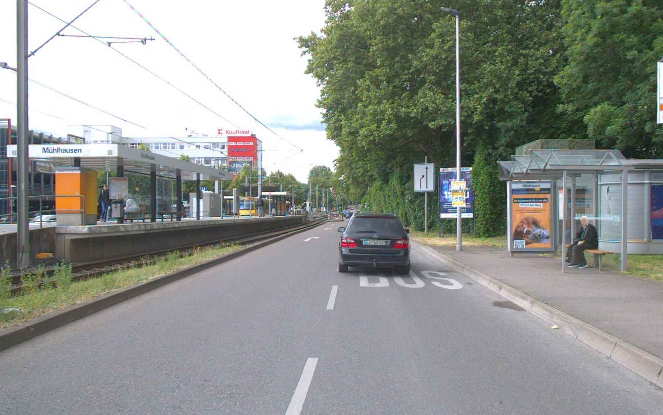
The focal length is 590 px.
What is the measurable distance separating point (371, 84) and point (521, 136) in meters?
10.1

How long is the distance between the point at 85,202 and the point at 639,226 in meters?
19.1

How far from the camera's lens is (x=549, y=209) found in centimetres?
1763

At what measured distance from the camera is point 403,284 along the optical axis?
498 inches

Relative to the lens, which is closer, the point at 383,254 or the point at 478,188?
the point at 383,254

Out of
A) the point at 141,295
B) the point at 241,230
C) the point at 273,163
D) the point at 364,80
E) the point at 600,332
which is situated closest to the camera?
the point at 600,332

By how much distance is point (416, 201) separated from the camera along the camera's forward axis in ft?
130

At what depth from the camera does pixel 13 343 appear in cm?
651

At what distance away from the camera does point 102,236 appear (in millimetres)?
19024

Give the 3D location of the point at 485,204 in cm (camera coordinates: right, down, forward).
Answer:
(839, -15, 3212)

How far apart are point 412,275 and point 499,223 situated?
20015 mm

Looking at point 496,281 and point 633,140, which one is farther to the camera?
point 633,140

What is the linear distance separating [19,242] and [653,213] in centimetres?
1890

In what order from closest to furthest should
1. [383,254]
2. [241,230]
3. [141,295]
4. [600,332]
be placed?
[600,332], [141,295], [383,254], [241,230]

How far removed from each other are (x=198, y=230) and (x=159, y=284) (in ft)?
65.3

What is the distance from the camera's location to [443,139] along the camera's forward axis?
39769 mm

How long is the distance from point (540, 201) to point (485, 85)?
1558 cm

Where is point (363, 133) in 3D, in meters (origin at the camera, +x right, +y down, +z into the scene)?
(1.81, -4.04, 33.75)

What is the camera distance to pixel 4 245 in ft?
51.7

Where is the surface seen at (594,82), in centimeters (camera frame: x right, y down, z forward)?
(1148, -521, 2571)

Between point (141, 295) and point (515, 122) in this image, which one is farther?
point (515, 122)

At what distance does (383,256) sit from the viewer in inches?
535

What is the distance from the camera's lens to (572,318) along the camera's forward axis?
7.86 metres
